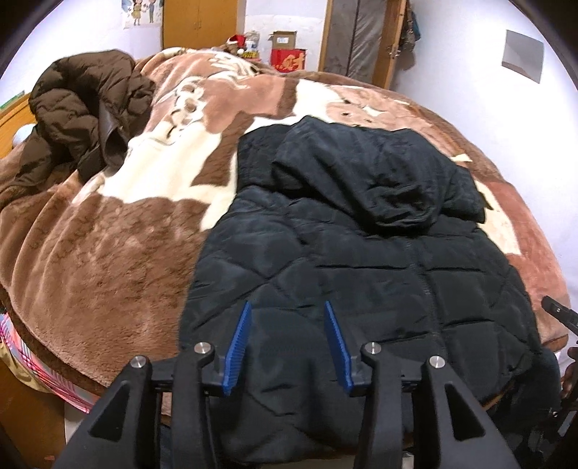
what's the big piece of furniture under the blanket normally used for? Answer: It's used for sleeping or lying down on.
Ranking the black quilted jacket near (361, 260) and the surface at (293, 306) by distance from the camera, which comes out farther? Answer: the black quilted jacket near (361, 260)
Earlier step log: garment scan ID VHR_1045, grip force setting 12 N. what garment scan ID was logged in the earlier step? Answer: VHR_1045
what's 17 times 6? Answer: 102
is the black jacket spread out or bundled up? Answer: spread out flat
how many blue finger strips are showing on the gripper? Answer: There are two blue strips.
